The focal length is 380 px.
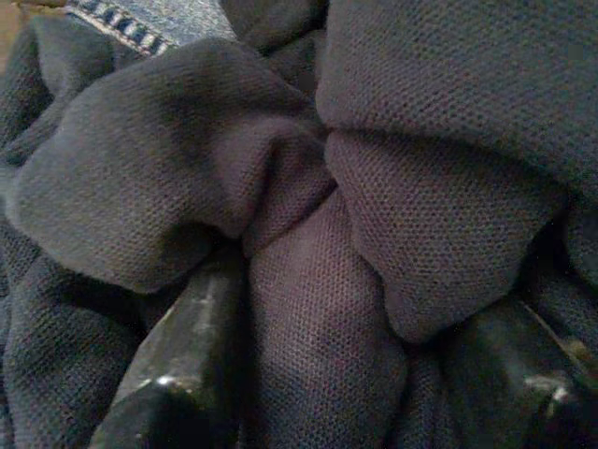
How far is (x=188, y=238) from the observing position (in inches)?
2.84

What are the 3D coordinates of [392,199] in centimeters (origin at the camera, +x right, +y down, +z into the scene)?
(1.4, -0.4, 6.0)

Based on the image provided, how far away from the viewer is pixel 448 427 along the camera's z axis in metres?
0.07

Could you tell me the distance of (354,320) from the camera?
0.219ft

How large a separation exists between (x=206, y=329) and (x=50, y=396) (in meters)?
0.03

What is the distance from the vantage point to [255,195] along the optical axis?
0.08 m

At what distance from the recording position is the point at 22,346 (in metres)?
0.07

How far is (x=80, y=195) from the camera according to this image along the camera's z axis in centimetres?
6.3

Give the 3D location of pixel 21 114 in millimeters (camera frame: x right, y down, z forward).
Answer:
(-65, -25, 88)

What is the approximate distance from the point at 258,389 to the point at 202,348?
1.5 centimetres

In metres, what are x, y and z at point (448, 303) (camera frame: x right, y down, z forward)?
(0.024, 0.013, 0.063)

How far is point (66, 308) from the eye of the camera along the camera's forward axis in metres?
0.07

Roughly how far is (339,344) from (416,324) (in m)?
0.01

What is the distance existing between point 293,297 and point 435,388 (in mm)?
34

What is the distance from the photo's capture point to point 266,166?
3.08 inches

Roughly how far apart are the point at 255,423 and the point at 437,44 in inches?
2.67

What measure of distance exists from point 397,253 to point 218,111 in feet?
0.15

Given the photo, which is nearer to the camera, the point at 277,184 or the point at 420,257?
the point at 420,257

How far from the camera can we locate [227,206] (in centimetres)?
7.5

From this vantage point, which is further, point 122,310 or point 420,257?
point 122,310
